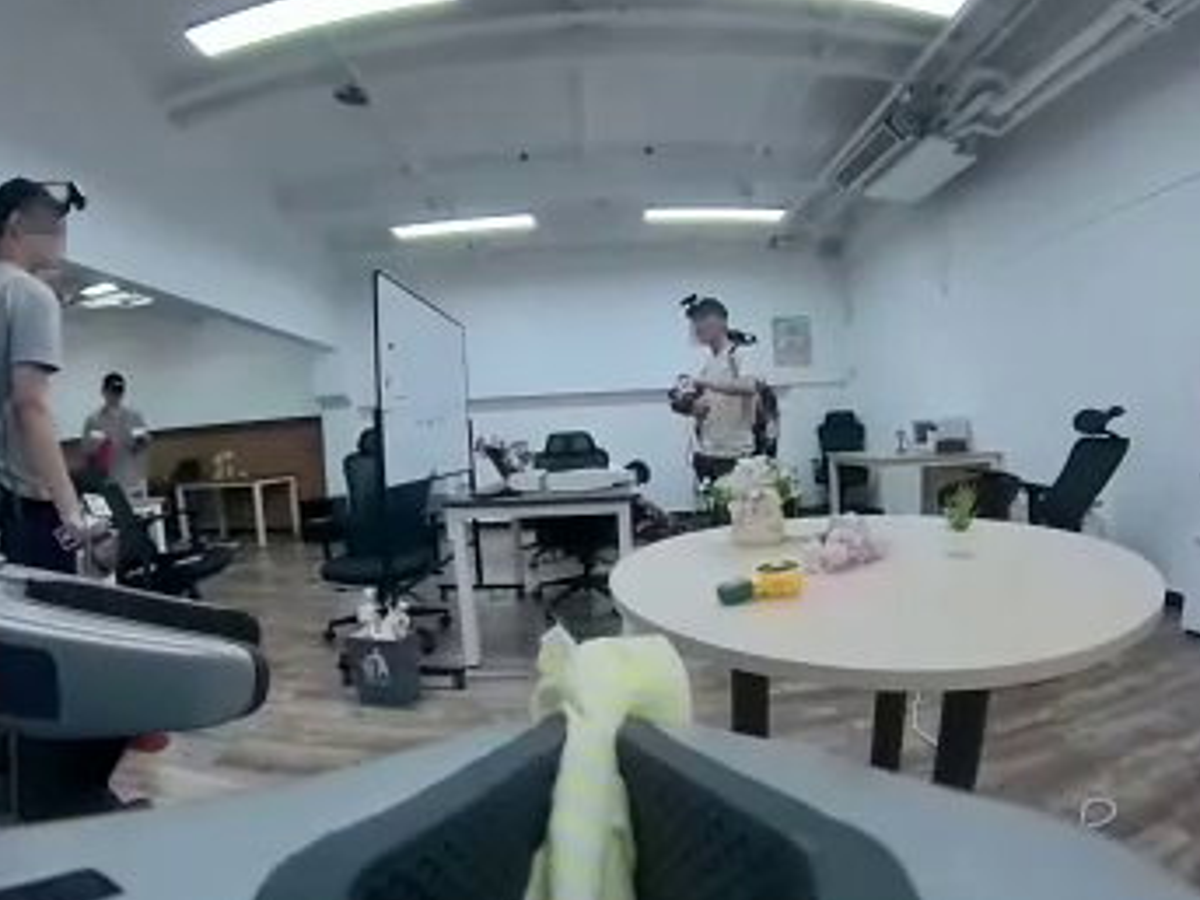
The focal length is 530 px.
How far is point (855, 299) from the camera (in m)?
5.51
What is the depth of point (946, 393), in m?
4.01
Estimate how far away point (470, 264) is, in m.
5.47
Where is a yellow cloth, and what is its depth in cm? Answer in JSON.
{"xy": [579, 898], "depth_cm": 8.0}
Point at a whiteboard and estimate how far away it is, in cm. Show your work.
Pixel: (418, 344)
Edge pixels: (417, 297), (426, 479)
Size in pixels = √((426 - 417)² + (479 - 297)²) = 182 px
Actual size ≈ 91.0 cm
Distance = focal length · actual size / size in pixels = 530 · 91.0 / 182 = 265.0 cm
